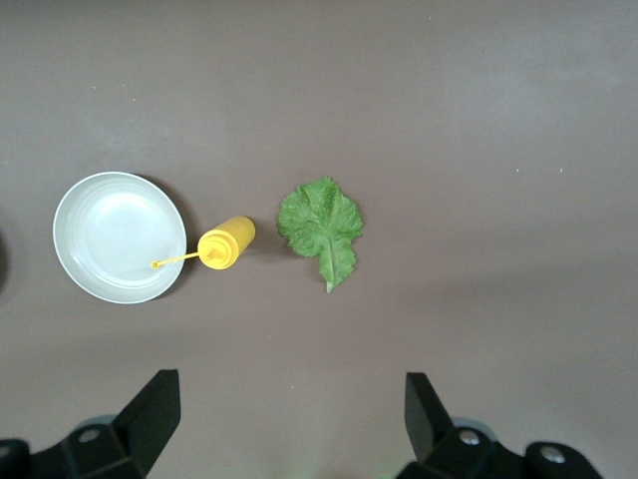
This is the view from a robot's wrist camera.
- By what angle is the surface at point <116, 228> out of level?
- ~1 degree.
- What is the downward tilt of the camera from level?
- ~79 degrees.
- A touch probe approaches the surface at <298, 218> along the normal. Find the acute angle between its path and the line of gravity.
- ~11 degrees.
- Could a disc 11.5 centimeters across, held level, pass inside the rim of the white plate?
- Yes.
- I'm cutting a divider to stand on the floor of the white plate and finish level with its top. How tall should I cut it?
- ~1.8 centimeters.
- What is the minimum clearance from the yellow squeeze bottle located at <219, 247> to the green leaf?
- ~3.4 centimeters.
